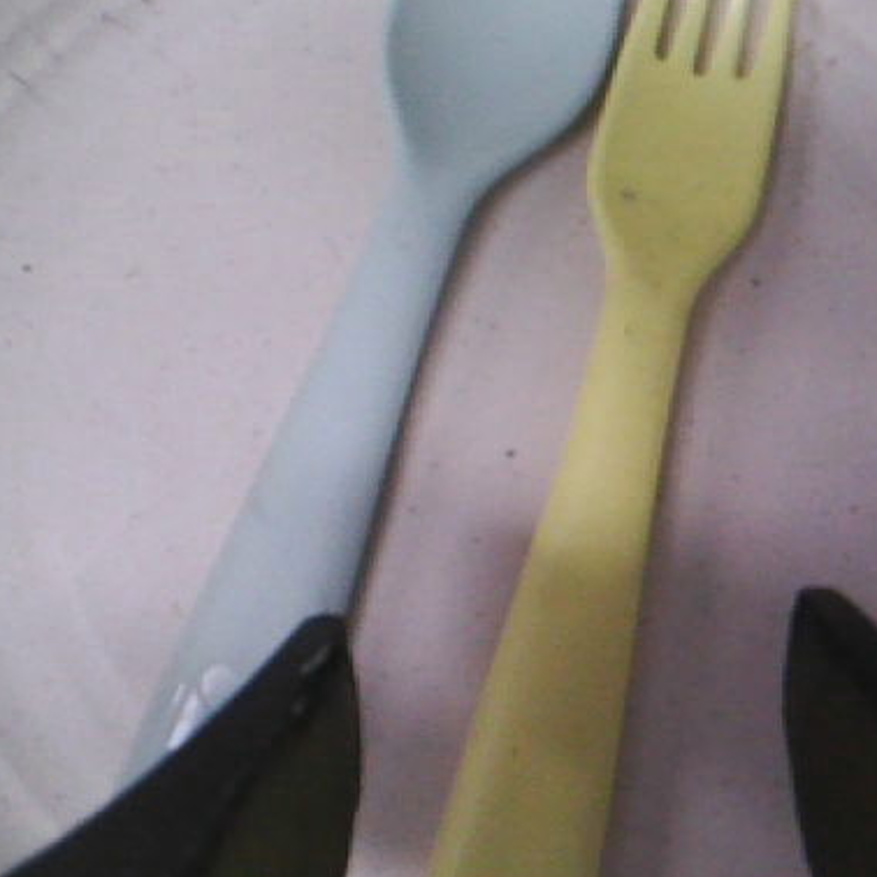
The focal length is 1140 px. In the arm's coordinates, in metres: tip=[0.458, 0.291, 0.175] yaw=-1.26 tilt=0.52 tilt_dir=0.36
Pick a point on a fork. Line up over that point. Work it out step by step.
Fork: pixel (685, 221)
Spot straight below the gripper: (597, 660)
Gap right in the image ~ 0.014 m
Gap up in the image ~ 0.061 m
Image right, in the arm's axes = (cos(yaw), sin(yaw)) = (cos(-1.26), sin(-1.26)) = (0.306, -0.952)
Image up, in the arm's axes = (-sin(yaw), cos(yaw)) = (0.952, 0.306)
Move = gap right * image right + gap up * image up = 0.014 * (0.306, -0.952) + 0.061 * (0.952, 0.306) = (0.062, 0.005) m
Goal = tip + move = (0.458, 0.291) + (0.062, 0.005) = (0.520, 0.296) m
Length of the move = sqrt(0.062**2 + 0.005**2) = 0.062 m
Lined up already (within 0.02 m)? 0.062 >= 0.02, so no
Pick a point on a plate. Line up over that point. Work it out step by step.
Plate: pixel (61, 312)
Spot straight below the gripper: (597, 660)
Gap right in the image ~ -0.077 m
Gap up in the image ~ 0.051 m
Image right, in the arm's axes = (cos(yaw), sin(yaw)) = (cos(-1.26), sin(-1.26)) = (0.306, -0.952)
Image up, in the arm's axes = (-sin(yaw), cos(yaw)) = (0.952, 0.306)
Move = gap right * image right + gap up * image up = -0.077 * (0.306, -0.952) + 0.051 * (0.952, 0.306) = (0.025, 0.089) m
Goal = tip + move = (0.458, 0.291) + (0.025, 0.089) = (0.483, 0.380) m
Length of the move = sqrt(0.025**2 + 0.089**2) = 0.092 m
Lined up already (within 0.02 m)? 0.092 >= 0.02, so no
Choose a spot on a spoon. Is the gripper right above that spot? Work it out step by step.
Spoon: pixel (502, 10)
Spot straight below the gripper: (597, 660)
Gap right in the image ~ -0.011 m
Gap up in the image ~ 0.092 m
Image right, in the arm's axes = (cos(yaw), sin(yaw)) = (cos(-1.26), sin(-1.26)) = (0.306, -0.952)
Image up, in the arm's axes = (-sin(yaw), cos(yaw)) = (0.952, 0.306)
Move = gap right * image right + gap up * image up = -0.011 * (0.306, -0.952) + 0.092 * (0.952, 0.306) = (0.084, 0.039) m
Goal = tip + move = (0.458, 0.291) + (0.084, 0.039) = (0.542, 0.330) m
Length of the move = sqrt(0.084**2 + 0.039**2) = 0.093 m
Lined up (within 0.02 m)? 0.093 >= 0.02, so no
